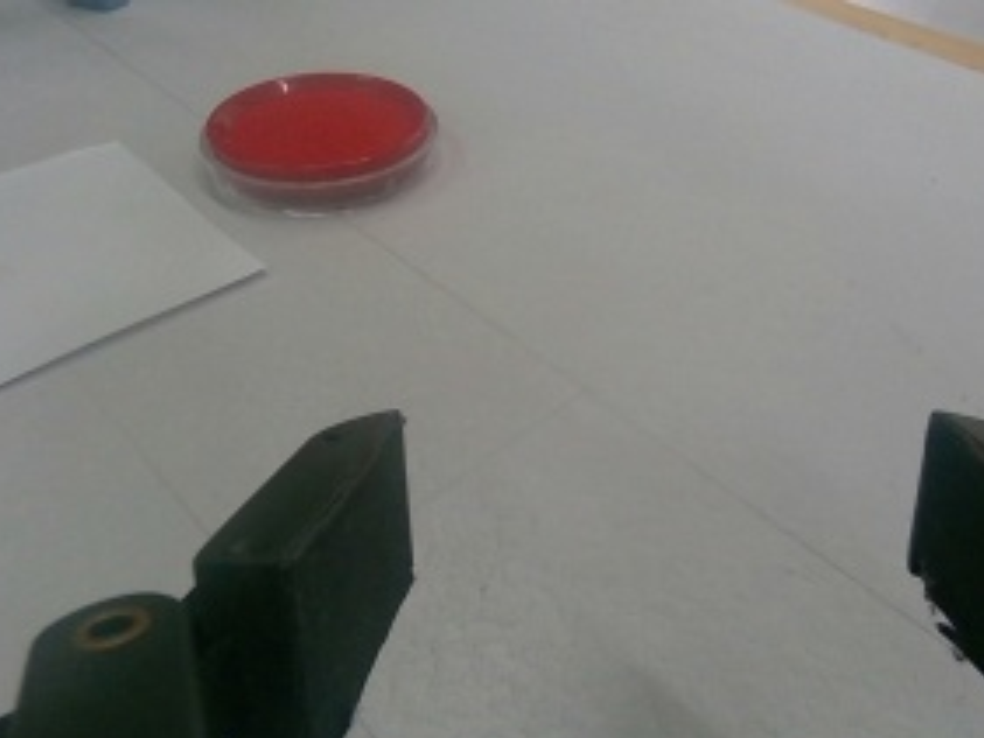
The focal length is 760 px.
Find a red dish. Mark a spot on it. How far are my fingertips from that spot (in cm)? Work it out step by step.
Where the fingertips would meet: pixel (653, 476), depth ≈ 11.2 cm
Red dish: pixel (320, 134), depth ≈ 25.8 cm
Ahead = object depth - fingertip depth = 25.8 - 11.2 = 14.6 cm
Right of the fingertips ≈ -10.2 cm
Down from the fingertips ≈ -10.6 cm
Distance = sqrt(ahead^2 + right^2 + down^2) = sqrt(14.6^2 + (-10.2)^2 + (-10.6)^2) = 20.7 cm
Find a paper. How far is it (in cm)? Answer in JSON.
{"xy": [15, 267], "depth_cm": 21.9}
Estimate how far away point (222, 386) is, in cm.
19.2
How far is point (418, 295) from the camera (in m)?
0.22
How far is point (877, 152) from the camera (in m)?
0.30
